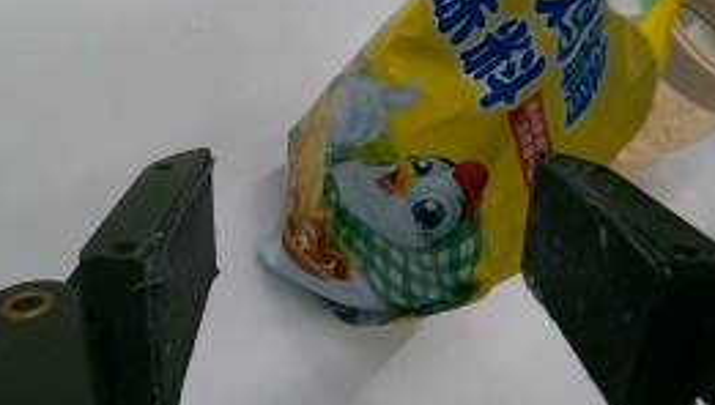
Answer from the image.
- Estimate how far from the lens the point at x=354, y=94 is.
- 19.8 cm.
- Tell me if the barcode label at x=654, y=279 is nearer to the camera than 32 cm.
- I can't answer that: there isn't a barcode label in the photo.
